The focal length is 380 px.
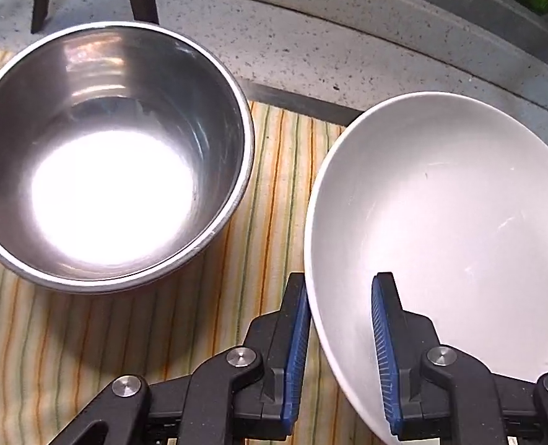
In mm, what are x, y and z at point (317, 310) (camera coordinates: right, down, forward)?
(12, 26, 111)

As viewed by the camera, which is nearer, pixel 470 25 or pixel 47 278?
pixel 47 278

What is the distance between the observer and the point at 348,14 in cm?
28.4

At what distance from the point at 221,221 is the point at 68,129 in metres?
0.09

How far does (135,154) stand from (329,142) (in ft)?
0.36

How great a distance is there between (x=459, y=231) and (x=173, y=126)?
0.474 ft

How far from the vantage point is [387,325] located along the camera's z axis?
9.4 centimetres

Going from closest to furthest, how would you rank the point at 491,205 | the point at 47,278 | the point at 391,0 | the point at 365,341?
the point at 47,278 < the point at 365,341 < the point at 491,205 < the point at 391,0

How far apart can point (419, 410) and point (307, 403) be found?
9.6cm

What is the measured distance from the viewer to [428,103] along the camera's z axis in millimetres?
163

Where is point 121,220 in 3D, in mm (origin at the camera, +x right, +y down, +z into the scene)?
(-65, 0, 152)

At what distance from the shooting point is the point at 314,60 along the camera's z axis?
0.28m

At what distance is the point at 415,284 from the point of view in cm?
16.0

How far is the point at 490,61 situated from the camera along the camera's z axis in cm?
30.4

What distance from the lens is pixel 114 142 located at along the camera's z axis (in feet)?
0.51

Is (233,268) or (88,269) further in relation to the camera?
(233,268)

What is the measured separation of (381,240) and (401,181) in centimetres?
3.1

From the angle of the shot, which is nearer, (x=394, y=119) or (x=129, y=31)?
(x=129, y=31)

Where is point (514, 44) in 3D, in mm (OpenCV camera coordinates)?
(226, -171, 282)

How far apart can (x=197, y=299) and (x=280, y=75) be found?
0.17 m

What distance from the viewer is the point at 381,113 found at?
155 millimetres

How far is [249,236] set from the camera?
0.579 feet

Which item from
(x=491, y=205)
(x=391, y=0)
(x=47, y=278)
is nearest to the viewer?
(x=47, y=278)
